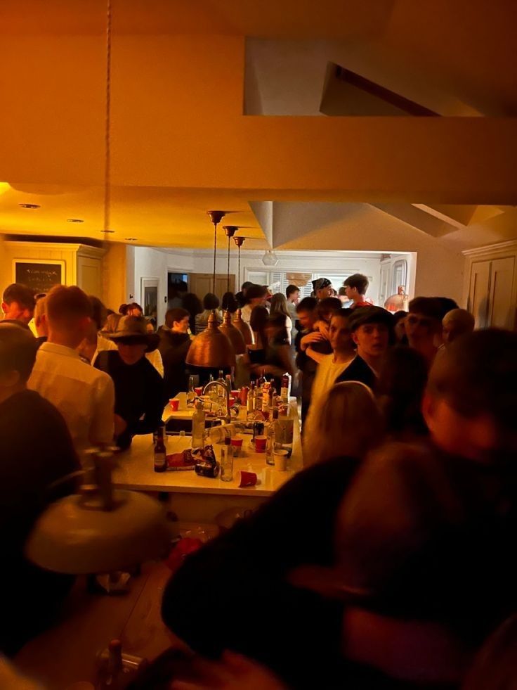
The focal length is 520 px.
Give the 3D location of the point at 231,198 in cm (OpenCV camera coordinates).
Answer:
(-15, -81, 289)

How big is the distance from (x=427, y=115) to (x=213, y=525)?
2631mm

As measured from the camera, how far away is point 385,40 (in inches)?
97.6

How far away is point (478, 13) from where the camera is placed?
6.66ft

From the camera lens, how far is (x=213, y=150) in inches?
98.7

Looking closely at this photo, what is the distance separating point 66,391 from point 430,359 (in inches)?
76.9

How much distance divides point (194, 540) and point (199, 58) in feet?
7.18

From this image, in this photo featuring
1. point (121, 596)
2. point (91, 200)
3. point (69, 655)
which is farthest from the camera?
point (91, 200)

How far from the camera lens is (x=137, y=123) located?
2.51 metres

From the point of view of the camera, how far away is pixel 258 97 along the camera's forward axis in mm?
3475

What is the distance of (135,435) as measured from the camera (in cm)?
355

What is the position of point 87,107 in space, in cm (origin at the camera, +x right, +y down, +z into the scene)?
(-83, -115, 252)

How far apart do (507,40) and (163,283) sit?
8.38 m

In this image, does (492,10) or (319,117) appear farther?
(319,117)

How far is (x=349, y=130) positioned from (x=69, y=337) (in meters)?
1.63

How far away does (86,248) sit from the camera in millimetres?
6625

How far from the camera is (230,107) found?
8.16 feet

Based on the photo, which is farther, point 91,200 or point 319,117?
point 91,200

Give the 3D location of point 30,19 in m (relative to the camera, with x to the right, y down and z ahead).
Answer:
(-1.06, -1.51, 2.42)

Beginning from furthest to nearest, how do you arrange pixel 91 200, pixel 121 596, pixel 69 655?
pixel 91 200, pixel 121 596, pixel 69 655

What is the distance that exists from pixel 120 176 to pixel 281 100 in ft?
5.64

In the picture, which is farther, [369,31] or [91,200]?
[91,200]

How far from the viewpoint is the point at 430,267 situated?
6.05 m
